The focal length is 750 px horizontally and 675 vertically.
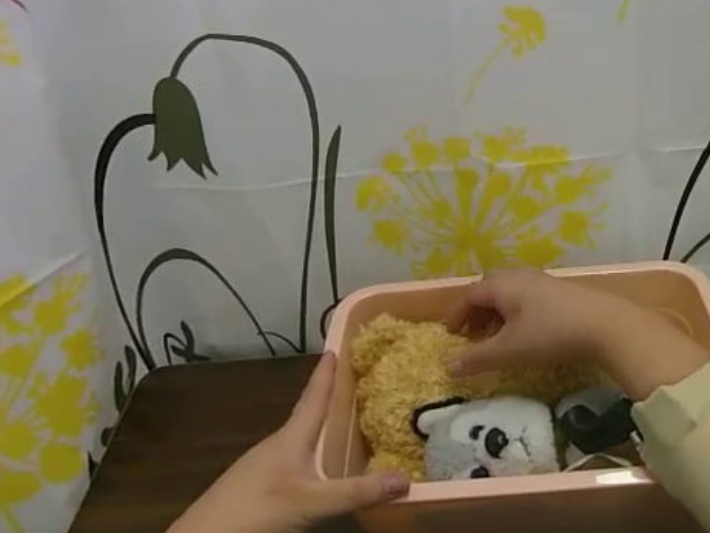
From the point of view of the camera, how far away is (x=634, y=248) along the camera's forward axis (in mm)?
746

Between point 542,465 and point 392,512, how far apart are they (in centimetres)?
12.0

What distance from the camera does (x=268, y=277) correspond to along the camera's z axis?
0.835 m

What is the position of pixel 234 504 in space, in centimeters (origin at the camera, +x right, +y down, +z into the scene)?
(-7.1, 16.1, 49.3)

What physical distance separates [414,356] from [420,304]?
0.046 metres

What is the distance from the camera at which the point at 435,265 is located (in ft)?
2.588

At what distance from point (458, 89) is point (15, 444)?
50.7cm

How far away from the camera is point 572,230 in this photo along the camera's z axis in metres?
0.744

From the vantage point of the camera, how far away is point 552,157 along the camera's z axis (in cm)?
69.3

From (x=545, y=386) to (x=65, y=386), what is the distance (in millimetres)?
435

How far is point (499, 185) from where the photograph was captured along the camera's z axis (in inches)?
28.18

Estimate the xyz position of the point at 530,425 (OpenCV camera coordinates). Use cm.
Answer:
(12.3, 12.4, 52.2)

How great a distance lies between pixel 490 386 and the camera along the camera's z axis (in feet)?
1.922

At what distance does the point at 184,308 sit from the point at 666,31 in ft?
1.997

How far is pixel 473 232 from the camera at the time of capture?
759mm

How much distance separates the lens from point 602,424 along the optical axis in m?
0.488

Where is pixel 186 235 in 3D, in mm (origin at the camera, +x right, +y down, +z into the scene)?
(-169, -36, 821)
